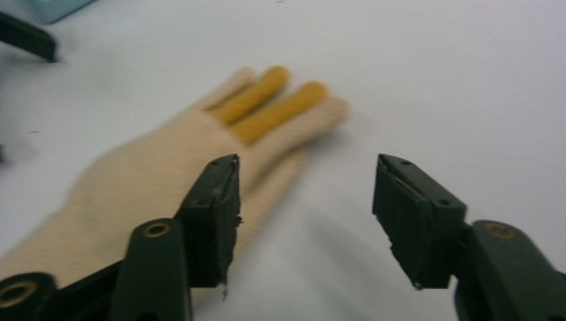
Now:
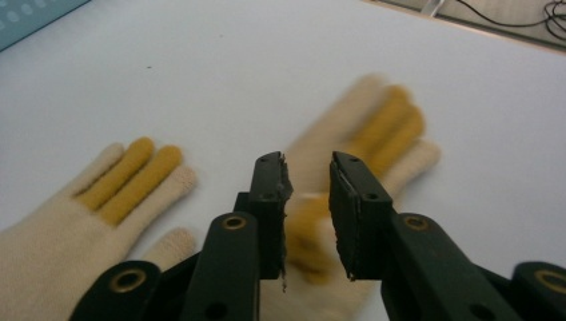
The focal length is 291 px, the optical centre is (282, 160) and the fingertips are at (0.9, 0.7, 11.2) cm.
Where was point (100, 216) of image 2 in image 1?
[233, 132]
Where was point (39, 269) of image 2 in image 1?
[179, 174]
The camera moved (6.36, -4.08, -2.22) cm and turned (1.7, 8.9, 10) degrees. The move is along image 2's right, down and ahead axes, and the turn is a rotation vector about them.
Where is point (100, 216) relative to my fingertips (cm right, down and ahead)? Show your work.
Same point in image 1: (233, 132)
Lens distortion: small
Corrected for the turn = (233, 132) rotated by (-1.7, -8.9, -10) degrees = (182, 153)
Disparity in x = 182 - 100 = 82 px
Pixels from centre = 182 - 282 = -100 px
Depth = (focal length · move right - pixels from centre · move ahead) / disparity = (291 · 6.36 - (-100) · (-2.22)) / 82 = (1850.76 - 222) / 82 = 1628.76 / 82 = 19.9 cm
Right of the camera = (x - centre x) · depth / focal length = (100 - 282) · 19.9 / 291 = -12.4 cm
Down from the camera = (y - centre y) · depth / focal length = (216 - 160) · 19.9 / 291 = 3.8 cm
From the fingertips = (right, down, depth) - fingertips = (-12.4, 3.8, 19.9) - (0.9, 0.7, 11.2) = (-13.3, 3.1, 8.7) cm
Would the fingertips close on that exact spot? no
